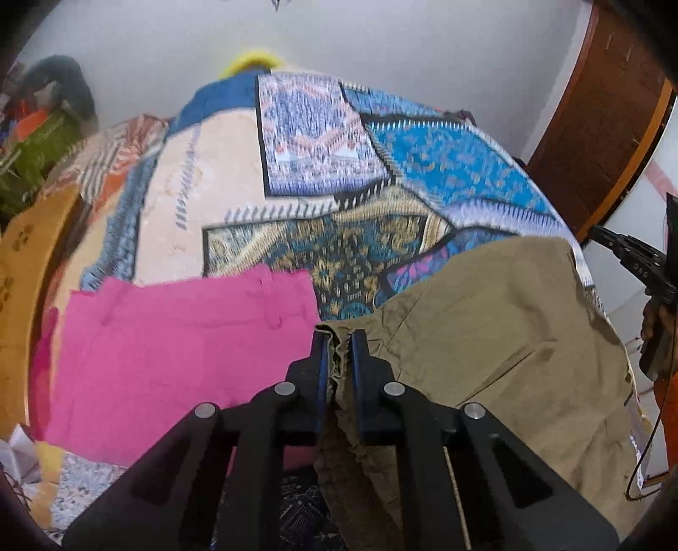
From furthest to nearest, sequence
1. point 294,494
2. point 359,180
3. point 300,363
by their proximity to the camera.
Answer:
point 359,180, point 294,494, point 300,363

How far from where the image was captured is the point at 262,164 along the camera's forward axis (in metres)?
0.304

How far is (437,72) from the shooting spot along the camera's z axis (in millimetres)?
1075

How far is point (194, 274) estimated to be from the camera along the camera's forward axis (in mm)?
242

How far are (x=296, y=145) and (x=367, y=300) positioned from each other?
0.828ft

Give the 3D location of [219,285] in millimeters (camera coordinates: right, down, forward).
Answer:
(-102, 11, 203)

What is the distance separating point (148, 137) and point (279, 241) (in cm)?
59.2

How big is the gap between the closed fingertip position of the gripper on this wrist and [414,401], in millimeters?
65

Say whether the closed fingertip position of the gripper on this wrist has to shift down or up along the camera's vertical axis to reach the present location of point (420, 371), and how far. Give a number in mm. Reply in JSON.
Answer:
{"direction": "down", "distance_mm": 23}

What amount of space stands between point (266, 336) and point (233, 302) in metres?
0.041

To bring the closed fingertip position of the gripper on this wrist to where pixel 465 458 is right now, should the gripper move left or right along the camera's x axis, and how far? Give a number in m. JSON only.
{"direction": "right", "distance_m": 0.035}

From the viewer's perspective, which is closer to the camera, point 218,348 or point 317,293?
point 218,348

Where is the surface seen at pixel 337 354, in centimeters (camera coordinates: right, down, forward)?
(-0.2, 3.8, 11.7)

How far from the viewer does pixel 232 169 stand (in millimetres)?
291

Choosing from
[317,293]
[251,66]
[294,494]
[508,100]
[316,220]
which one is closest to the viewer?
[294,494]

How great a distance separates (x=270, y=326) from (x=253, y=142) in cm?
26.7

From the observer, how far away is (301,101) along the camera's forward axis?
36.6cm

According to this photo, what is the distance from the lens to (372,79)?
3.567 feet

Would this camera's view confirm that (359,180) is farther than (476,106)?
No

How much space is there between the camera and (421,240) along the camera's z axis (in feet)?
0.695

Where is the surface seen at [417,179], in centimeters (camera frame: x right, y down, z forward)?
(9.7, -11.8, 30.6)

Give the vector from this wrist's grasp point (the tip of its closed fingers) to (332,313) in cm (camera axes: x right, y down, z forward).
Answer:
(-0.6, -0.2, 7.8)

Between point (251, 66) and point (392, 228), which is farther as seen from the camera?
point (251, 66)

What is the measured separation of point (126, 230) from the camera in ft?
0.782

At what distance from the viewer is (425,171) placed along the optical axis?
31.7 cm

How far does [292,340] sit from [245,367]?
0.039m

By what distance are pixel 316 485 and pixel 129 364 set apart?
0.157 meters
